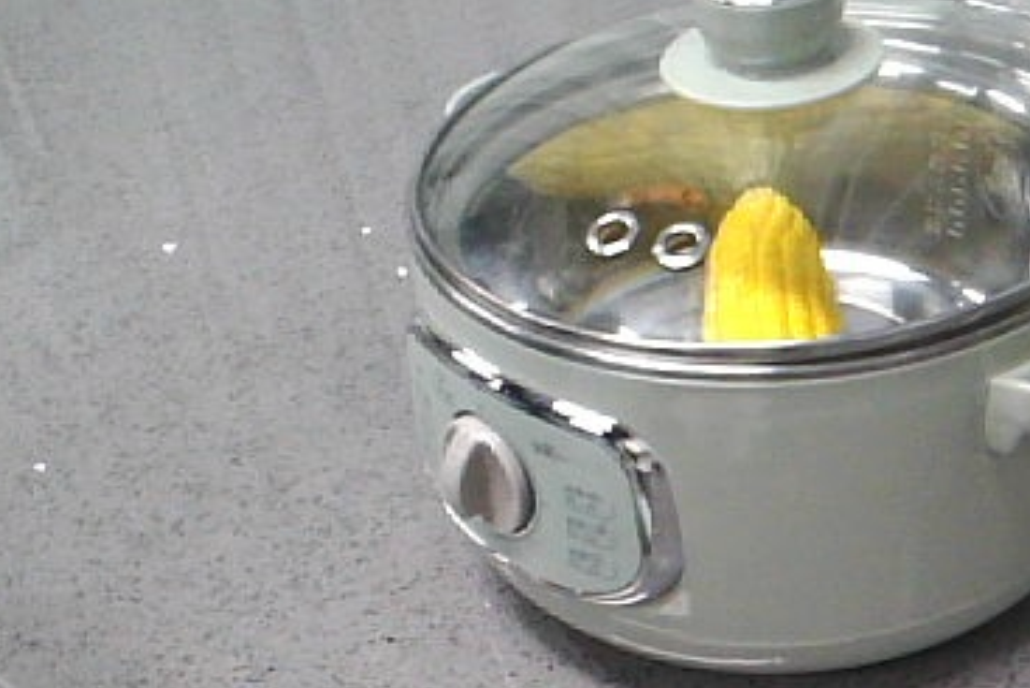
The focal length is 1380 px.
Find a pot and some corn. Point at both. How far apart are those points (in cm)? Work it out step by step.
Pot: at (823, 490), depth ≈ 38.6 cm
Corn: at (773, 293), depth ≈ 47.6 cm
Difference across the image ≈ 7.2 cm
Depth difference = 47.6 − 38.6 = 9.0 cm
Straight-line distance = √(difference across the image² + depth difference²) = √(7.2² + 9.0²) = 11.5 cm
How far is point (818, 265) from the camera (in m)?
0.50
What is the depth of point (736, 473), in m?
0.38
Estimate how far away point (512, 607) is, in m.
0.50
